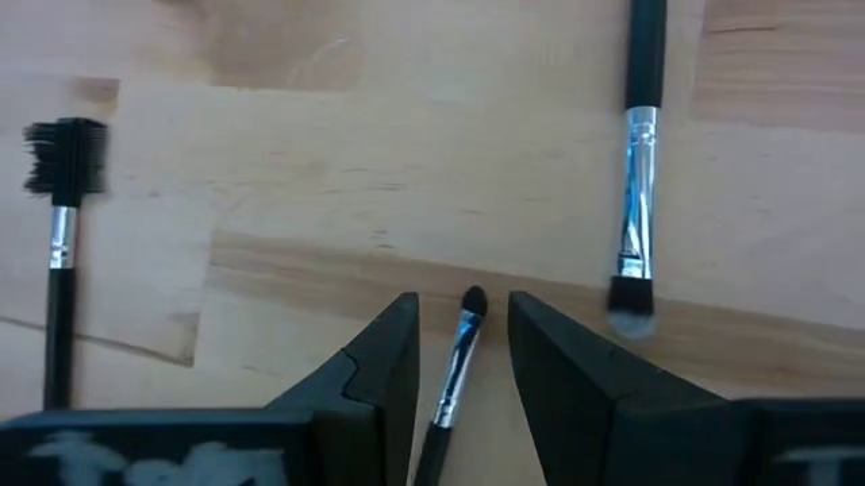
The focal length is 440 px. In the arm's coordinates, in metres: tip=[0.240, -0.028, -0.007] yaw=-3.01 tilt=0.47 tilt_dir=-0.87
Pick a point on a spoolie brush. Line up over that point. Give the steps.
Spoolie brush: pixel (57, 231)
Going straight down, the gripper lands at: (477, 311)
Offset right in the picture ~ -0.141 m
Offset up in the picture ~ 0.022 m
Picture right, in the arm's axes = (cos(yaw), sin(yaw)) = (cos(-3.01), sin(-3.01)) = (-0.991, -0.131)
Picture up, in the arm's axes = (-sin(yaw), cos(yaw)) = (0.131, -0.991)
Move = offset right * picture right + offset up * picture up = -0.141 * (-0.991, -0.131) + 0.022 * (0.131, -0.991) = (0.143, -0.003) m
New position = tip + move = (0.240, -0.028) + (0.143, -0.003) = (0.383, -0.031) m
Distance to move = sqrt(0.143**2 + (-0.003)**2) = 0.143 m
Lined up before the move (within 0.02 m)? 0.143 >= 0.02, so no
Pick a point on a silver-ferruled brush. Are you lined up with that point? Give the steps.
Silver-ferruled brush: pixel (633, 203)
Going straight down, the gripper lands at: (477, 311)
Offset right in the picture ~ 0.039 m
Offset up in the picture ~ 0.027 m
Picture right, in the arm's axes = (cos(yaw), sin(yaw)) = (cos(-3.01), sin(-3.01)) = (-0.991, -0.131)
Picture up, in the arm's axes = (-sin(yaw), cos(yaw)) = (0.131, -0.991)
Move = offset right * picture right + offset up * picture up = 0.039 * (-0.991, -0.131) + 0.027 * (0.131, -0.991) = (-0.035, -0.032) m
New position = tip + move = (0.240, -0.028) + (-0.035, -0.032) = (0.205, -0.060) m
Distance to move = sqrt((-0.035)**2 + (-0.032)**2) = 0.047 m
Lined up (within 0.02 m)? 0.047 >= 0.02, so no
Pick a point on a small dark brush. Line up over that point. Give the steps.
Small dark brush: pixel (460, 354)
Going straight down, the gripper lands at: (477, 311)
Offset right in the picture ~ -0.005 m
Offset up in the picture ~ -0.012 m
Picture right, in the arm's axes = (cos(yaw), sin(yaw)) = (cos(-3.01), sin(-3.01)) = (-0.991, -0.131)
Picture up, in the arm's axes = (-sin(yaw), cos(yaw)) = (0.131, -0.991)
Move = offset right * picture right + offset up * picture up = -0.005 * (-0.991, -0.131) + (-0.012) * (0.131, -0.991) = (0.003, 0.013) m
New position = tip + move = (0.240, -0.028) + (0.003, 0.013) = (0.243, -0.015) m
Distance to move = sqrt(0.003**2 + 0.013**2) = 0.013 m
Lined up before the move (within 0.02 m)? 0.013 < 0.02, so yes
